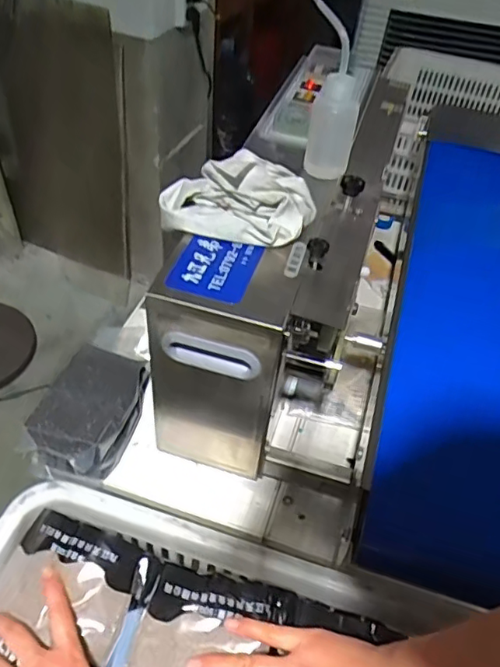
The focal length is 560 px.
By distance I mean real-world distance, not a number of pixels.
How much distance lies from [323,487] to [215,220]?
0.344m

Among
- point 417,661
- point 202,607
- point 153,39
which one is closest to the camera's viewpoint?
point 417,661

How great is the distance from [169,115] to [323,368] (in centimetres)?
119.8

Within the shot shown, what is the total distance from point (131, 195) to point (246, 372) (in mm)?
1273

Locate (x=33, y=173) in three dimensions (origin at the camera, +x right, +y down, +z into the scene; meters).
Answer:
(-0.699, -0.515, 1.812)

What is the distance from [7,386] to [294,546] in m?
1.260

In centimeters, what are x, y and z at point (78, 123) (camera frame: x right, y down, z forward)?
(-49.5, -60.2, 162.1)

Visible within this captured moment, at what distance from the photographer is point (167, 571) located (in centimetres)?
44.9

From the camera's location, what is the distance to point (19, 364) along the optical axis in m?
1.669

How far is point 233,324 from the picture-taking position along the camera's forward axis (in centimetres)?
51.0

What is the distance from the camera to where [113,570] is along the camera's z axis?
46.9cm

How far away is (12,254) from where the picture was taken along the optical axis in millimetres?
2017

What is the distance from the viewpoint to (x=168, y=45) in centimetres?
143.9

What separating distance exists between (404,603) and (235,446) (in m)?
0.238

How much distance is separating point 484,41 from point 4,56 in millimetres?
1499

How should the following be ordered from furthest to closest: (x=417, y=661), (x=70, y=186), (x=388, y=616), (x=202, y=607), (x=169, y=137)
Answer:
1. (x=70, y=186)
2. (x=169, y=137)
3. (x=388, y=616)
4. (x=202, y=607)
5. (x=417, y=661)

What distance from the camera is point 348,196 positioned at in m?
0.628

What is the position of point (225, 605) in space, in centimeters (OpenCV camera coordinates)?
(-2.0, 22.1, 44.1)

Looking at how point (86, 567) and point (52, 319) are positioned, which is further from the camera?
point (52, 319)

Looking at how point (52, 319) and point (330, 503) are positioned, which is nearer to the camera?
point (330, 503)

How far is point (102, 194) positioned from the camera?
72.02 inches

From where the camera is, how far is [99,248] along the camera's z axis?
200.9cm

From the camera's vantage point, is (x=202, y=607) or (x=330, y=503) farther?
(x=330, y=503)
